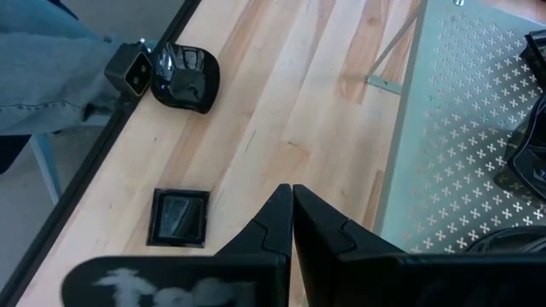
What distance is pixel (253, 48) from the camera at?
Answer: Roughly 39.5 centimetres.
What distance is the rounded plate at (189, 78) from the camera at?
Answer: Roughly 34.4 centimetres.
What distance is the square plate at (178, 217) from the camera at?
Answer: Roughly 30.9 centimetres.
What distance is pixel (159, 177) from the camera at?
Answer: Roughly 33.0 centimetres.
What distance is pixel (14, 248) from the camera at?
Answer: Roughly 101.4 centimetres.
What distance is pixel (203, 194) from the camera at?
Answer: Roughly 31.9 centimetres.
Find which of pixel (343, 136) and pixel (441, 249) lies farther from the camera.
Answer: Pixel (343, 136).
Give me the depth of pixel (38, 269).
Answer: Roughly 28.9 centimetres.
